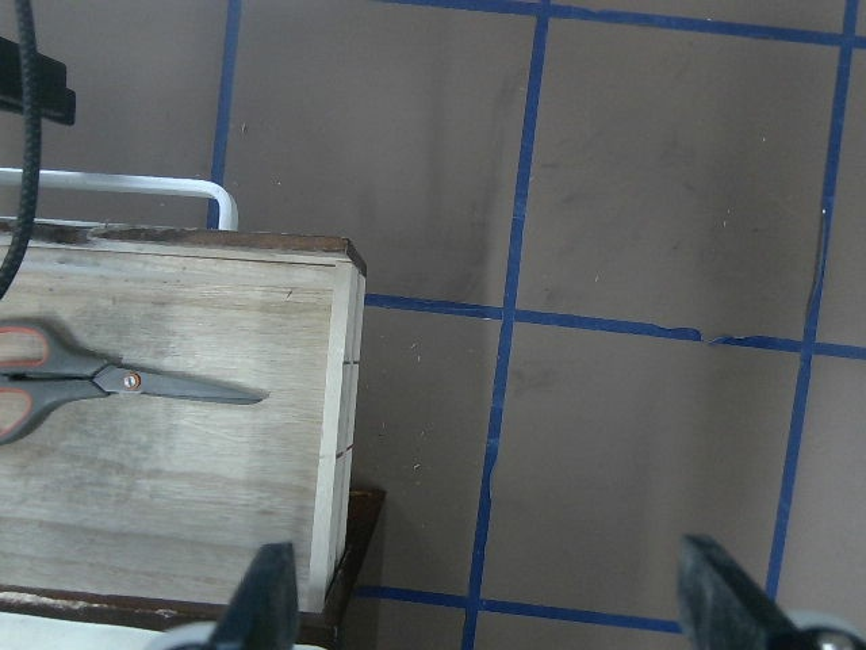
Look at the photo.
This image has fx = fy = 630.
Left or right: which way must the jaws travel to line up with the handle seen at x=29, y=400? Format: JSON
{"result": "left"}
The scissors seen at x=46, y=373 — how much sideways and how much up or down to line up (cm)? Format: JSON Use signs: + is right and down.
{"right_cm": -25.4, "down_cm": -0.6}
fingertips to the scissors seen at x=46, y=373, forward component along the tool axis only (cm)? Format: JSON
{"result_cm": 22.5}
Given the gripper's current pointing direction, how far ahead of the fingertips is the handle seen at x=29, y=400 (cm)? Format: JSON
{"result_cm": 22.8}
